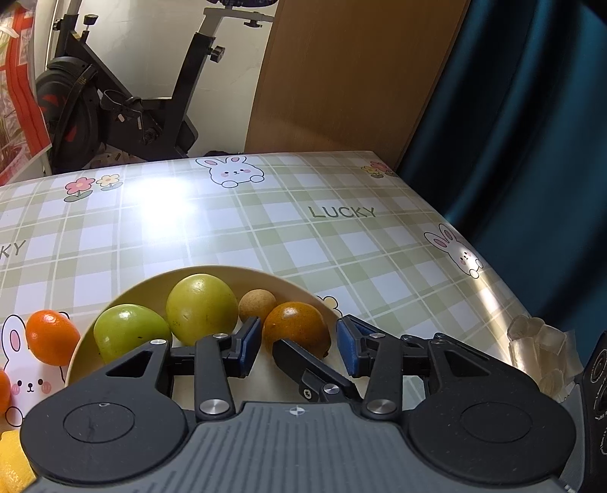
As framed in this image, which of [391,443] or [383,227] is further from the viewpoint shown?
[383,227]

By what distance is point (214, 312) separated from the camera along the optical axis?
15.6 cm

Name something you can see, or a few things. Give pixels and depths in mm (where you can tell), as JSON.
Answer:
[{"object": "orange", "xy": [296, 325], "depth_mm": 165}, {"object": "cream bowl", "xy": [265, 274], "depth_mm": 204}, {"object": "tangerine", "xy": [51, 335]}]

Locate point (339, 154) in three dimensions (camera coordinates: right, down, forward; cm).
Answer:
(7.5, -18.1, 48.1)

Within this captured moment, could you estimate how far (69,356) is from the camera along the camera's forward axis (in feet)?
0.428

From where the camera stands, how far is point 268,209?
1.003 ft

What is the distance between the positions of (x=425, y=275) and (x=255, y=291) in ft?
0.634

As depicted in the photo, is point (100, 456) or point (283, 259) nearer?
point (100, 456)

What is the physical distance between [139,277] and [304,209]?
19.1cm

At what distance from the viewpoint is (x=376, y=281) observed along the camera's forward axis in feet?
0.873

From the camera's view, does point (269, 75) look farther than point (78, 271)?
Yes

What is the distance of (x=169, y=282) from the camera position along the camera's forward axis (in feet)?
0.602

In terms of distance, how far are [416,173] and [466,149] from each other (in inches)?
4.78

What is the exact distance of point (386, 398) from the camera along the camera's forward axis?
0.210 feet

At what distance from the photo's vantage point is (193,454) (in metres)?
0.044

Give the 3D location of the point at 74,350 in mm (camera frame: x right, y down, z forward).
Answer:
(-135, 57, 125)

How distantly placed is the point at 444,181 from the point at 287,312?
1.496ft

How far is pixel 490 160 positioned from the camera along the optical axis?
0.379m
